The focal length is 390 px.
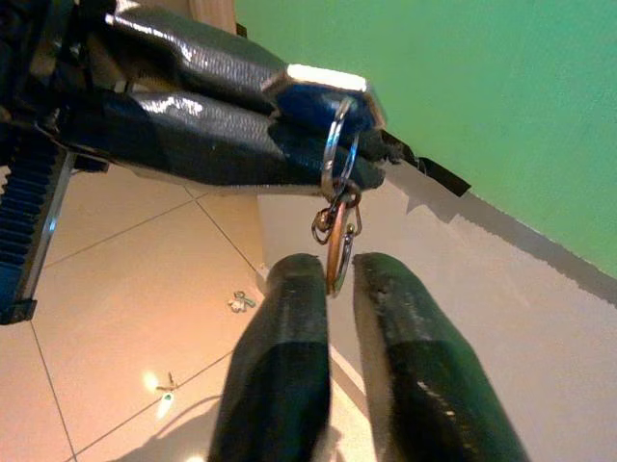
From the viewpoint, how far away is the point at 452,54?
0.318m

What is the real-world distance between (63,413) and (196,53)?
1.027 meters

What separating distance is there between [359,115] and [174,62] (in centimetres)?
4.5

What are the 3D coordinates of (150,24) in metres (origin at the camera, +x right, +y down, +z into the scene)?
(-0.036, -0.047, 0.092)

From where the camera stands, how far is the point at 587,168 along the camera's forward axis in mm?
274

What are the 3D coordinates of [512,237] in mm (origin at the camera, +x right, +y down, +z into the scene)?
(196, 13, 355)

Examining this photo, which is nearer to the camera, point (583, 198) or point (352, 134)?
point (352, 134)

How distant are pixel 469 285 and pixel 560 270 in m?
0.109

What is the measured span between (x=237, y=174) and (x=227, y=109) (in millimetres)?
15

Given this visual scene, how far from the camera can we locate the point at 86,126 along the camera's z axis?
0.299ft

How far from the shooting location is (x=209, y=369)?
89.6 centimetres

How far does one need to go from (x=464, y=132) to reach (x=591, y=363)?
24.1 cm

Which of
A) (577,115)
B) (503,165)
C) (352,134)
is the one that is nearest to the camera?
(352,134)

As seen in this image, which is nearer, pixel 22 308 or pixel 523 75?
pixel 22 308

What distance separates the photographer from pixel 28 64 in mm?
88

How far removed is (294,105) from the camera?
0.260 feet

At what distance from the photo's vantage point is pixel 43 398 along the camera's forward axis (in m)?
0.877

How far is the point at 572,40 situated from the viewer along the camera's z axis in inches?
9.82

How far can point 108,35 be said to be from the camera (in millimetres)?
93

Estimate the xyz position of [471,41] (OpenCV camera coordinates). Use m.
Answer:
(0.134, -0.143, 0.301)

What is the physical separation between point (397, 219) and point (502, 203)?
153 mm

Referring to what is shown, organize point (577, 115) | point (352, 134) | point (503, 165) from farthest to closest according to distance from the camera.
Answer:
1. point (503, 165)
2. point (577, 115)
3. point (352, 134)

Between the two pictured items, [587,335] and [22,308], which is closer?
[22,308]
